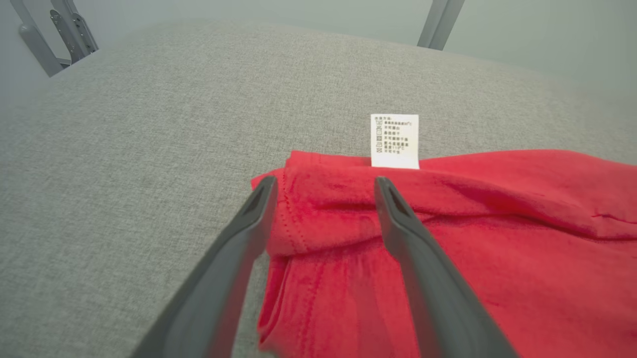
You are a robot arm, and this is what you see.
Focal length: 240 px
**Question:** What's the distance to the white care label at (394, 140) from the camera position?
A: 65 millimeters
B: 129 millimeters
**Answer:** B

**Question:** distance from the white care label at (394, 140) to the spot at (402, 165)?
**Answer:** 14 millimeters

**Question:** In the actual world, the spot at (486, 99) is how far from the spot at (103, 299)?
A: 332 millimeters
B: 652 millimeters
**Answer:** A

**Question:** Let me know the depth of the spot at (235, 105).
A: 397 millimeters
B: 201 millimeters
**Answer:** B

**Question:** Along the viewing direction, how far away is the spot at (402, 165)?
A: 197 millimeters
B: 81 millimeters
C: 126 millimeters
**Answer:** C

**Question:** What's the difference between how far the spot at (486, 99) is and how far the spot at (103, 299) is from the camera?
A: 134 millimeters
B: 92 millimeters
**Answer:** A

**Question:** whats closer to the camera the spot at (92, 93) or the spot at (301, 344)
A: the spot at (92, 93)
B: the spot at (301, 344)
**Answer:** B

